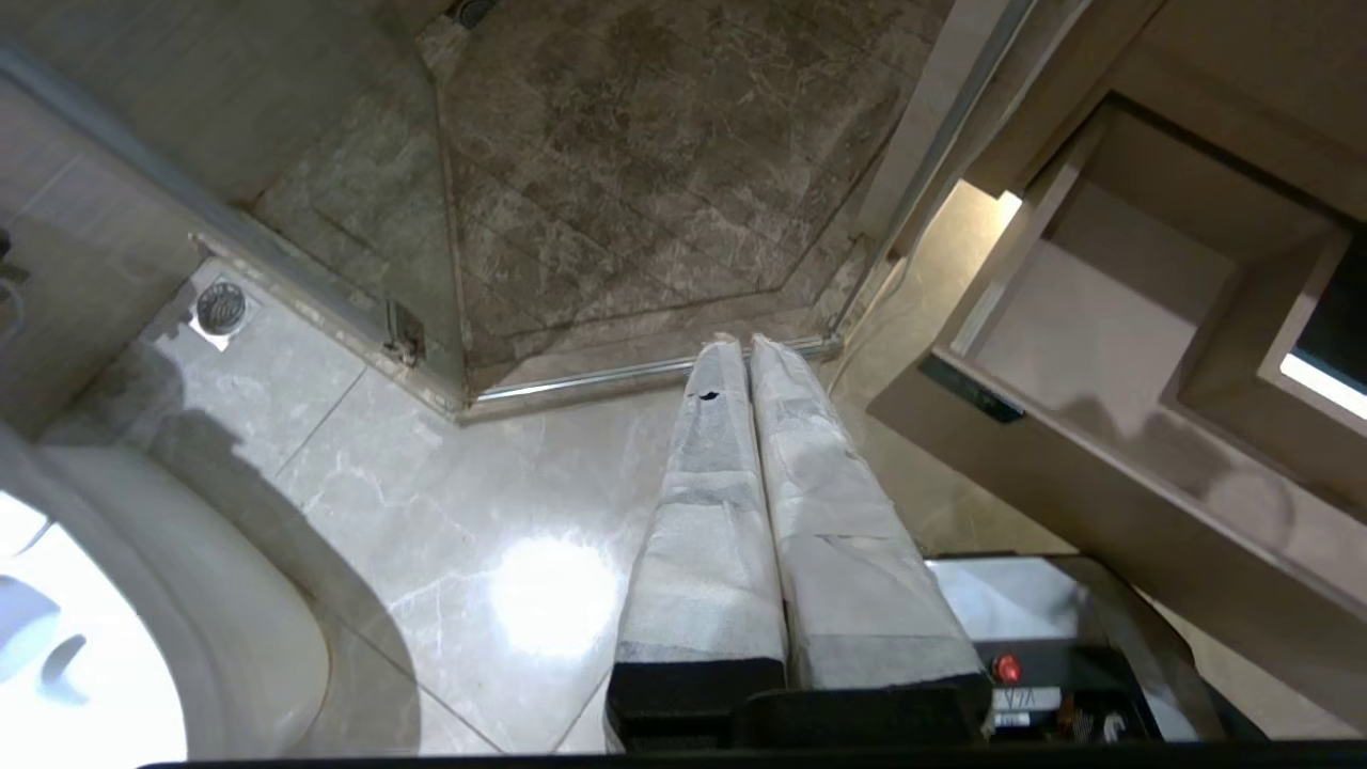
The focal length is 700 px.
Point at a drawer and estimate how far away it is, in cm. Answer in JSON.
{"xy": [1150, 313], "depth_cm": 76.5}
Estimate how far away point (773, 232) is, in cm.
106.7
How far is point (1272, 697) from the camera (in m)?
0.894
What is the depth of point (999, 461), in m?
0.685
